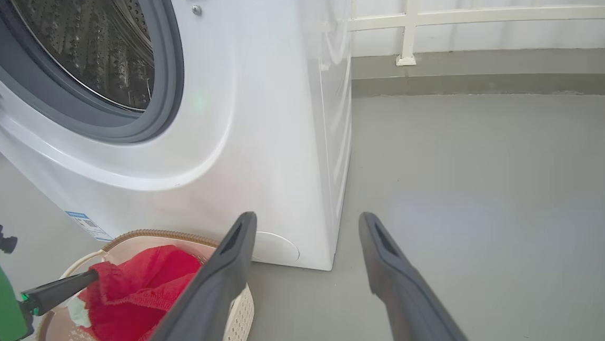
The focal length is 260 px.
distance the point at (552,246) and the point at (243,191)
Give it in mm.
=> Around 513 mm
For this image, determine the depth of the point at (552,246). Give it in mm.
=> Around 418 mm
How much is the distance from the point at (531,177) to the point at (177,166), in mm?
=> Around 677 mm
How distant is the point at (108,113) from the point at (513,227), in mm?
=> Around 709 mm
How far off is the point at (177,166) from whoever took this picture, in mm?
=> Around 348 mm
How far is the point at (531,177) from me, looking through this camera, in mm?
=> Around 533 mm
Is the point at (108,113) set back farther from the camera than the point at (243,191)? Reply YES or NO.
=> YES
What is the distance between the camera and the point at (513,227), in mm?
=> Around 455 mm
